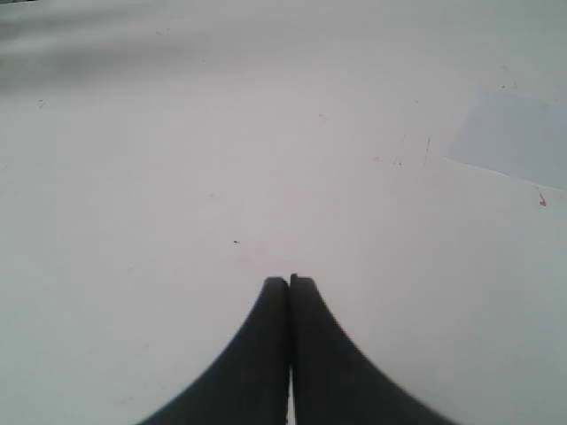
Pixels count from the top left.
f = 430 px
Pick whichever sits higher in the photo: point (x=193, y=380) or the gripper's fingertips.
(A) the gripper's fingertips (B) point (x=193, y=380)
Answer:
A
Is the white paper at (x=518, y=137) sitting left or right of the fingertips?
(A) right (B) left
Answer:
A
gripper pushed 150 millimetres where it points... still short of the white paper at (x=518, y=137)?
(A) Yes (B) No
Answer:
A
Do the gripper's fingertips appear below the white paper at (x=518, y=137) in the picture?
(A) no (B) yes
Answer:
B
